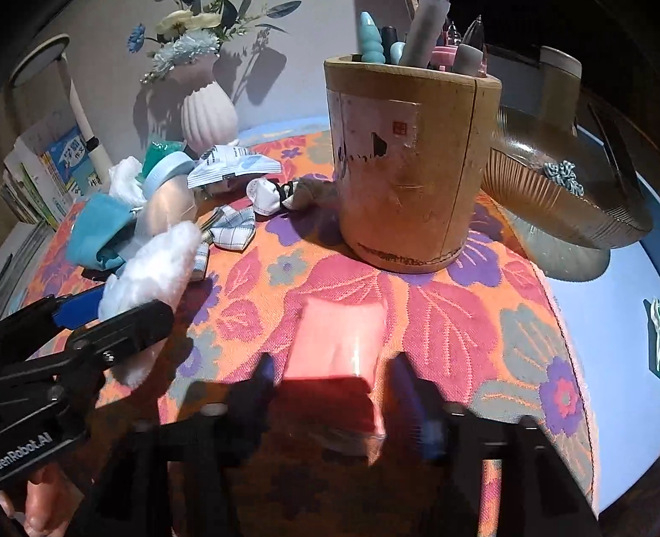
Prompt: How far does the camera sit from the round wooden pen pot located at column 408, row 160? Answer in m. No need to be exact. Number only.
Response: 0.11

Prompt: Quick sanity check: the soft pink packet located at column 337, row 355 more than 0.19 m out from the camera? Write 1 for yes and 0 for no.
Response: 0

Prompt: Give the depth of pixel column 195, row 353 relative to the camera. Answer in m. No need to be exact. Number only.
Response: 0.14

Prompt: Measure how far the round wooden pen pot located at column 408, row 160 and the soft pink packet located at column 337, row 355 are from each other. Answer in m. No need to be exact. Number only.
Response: 0.09

